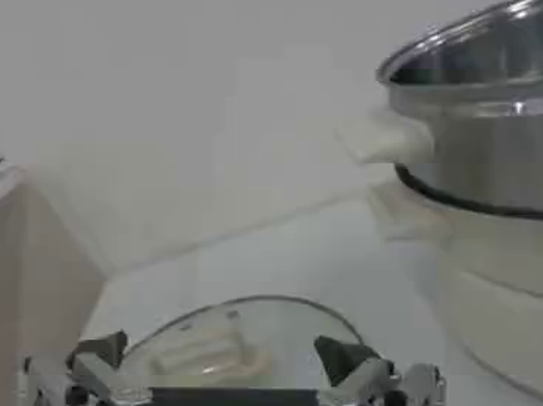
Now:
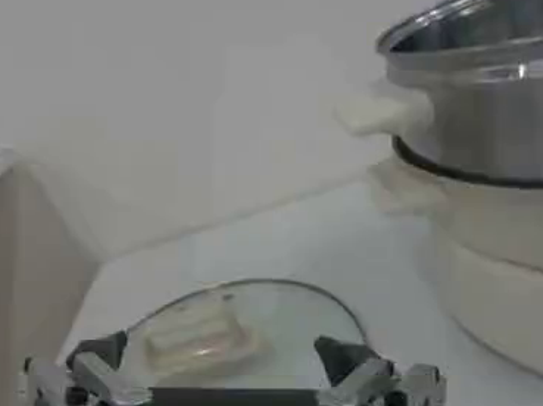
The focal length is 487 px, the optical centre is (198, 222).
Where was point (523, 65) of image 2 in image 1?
[520, 102]
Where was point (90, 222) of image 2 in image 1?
[96, 238]
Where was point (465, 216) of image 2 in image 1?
[466, 242]
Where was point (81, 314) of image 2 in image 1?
[88, 329]
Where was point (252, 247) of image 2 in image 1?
[257, 264]
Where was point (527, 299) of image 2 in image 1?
[528, 323]
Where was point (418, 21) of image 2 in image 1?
[418, 47]
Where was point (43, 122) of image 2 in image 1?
[51, 140]
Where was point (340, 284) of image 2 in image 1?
[344, 302]
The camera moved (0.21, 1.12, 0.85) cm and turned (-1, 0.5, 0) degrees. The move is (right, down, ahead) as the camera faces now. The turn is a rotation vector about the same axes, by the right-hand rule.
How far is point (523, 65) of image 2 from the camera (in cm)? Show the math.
In image 1: (520, 102)
Lens distortion: small
Without the rotation = (520, 102) rotated by (1, -0.5, 0) degrees = (515, 94)
Shift in y = 94 - 65 = 29 px
Pixels from centre = 94 - 222 = -128 px
Depth = (focal length * move down - pixels from centre * move ahead) / shift = (487 * 1.12 - (-128) * 0.85) / 29 = (545.44 - (-108.8)) / 29 = 654.24 / 29 = 22.6 cm
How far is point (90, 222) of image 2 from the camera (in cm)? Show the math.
In image 1: (96, 238)
Lens distortion: small
Without the rotation = (96, 238) rotated by (1, -0.5, 0) degrees = (92, 230)
Shift in y = 230 - 222 = 8 px, too small to triangulate
Depth by eye: about 76.6 cm
